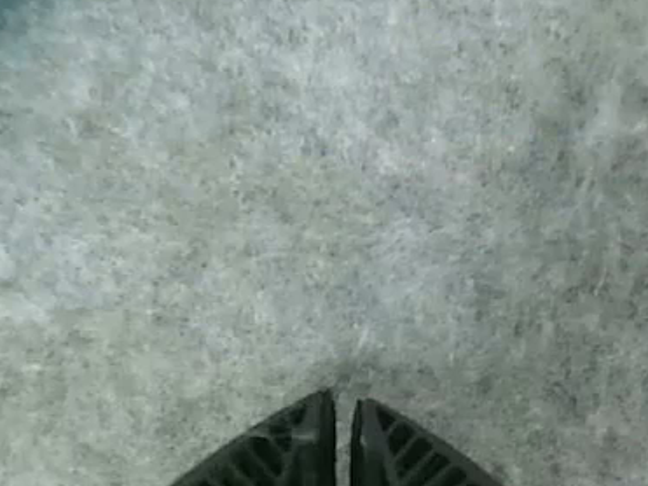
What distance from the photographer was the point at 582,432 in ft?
0.456

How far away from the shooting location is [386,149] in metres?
0.143

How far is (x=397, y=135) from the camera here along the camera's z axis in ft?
0.472

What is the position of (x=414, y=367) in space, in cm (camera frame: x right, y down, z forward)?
(1.6, 2.2, 13.8)

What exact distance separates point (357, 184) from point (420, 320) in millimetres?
27

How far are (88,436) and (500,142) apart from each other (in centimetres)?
8.8

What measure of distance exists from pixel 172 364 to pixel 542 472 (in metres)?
0.068

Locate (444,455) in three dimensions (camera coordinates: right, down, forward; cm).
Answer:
(1.7, 3.0, 11.0)

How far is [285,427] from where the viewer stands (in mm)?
118

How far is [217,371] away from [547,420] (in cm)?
6.0

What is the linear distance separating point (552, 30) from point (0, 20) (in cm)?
9.7

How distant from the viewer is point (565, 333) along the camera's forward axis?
0.142 m

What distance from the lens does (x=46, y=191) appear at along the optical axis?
138 mm

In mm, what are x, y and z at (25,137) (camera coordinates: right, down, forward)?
(-49, -17, 139)

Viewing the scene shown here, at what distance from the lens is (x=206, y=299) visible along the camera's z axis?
0.137 meters

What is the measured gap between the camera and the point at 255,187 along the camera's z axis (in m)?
0.141

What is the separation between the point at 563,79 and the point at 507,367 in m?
0.056

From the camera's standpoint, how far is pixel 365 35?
5.75 inches
